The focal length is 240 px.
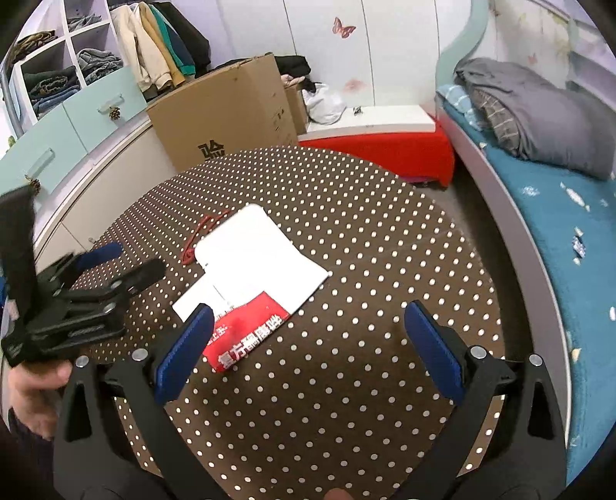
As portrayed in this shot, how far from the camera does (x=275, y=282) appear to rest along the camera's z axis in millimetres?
170

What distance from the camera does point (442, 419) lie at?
0.287 ft

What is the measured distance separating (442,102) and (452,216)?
0.655 m

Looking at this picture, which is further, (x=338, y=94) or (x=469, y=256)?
(x=338, y=94)

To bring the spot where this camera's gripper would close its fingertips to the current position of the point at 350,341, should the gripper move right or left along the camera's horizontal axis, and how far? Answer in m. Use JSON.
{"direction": "right", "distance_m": 0.024}

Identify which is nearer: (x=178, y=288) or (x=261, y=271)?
(x=261, y=271)

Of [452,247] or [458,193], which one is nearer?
[452,247]

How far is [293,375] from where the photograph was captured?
128 mm

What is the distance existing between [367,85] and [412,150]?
1.575 ft

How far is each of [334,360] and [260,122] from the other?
2.374 feet

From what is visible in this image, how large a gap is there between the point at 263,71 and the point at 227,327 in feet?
2.674

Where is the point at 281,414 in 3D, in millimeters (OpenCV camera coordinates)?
(-16, 106, 112)

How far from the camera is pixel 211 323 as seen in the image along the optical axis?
0.106 meters

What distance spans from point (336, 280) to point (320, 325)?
3.6 cm

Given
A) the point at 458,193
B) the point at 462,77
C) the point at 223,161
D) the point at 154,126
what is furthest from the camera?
the point at 458,193

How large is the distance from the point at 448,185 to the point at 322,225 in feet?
4.272

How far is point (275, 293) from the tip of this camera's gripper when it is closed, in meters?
0.043

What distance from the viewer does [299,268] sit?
0.567ft

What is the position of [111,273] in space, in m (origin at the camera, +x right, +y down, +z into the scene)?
(-0.269, 0.050, 0.236)

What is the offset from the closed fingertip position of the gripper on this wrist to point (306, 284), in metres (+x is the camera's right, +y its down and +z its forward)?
(-0.003, -0.004, 0.036)

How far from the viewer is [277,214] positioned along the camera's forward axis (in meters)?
0.232

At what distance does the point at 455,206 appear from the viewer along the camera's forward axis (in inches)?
42.71

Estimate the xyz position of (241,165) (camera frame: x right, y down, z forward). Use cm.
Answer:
(-9.7, -10.4, 32.3)

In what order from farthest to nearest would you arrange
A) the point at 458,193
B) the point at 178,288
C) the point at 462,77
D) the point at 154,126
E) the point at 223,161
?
the point at 458,193, the point at 462,77, the point at 154,126, the point at 223,161, the point at 178,288

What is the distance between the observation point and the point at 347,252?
0.183 metres

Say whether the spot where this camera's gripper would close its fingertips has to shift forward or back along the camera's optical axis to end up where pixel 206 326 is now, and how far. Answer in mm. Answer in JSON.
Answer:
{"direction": "back", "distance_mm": 29}

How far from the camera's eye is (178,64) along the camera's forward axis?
0.697 meters
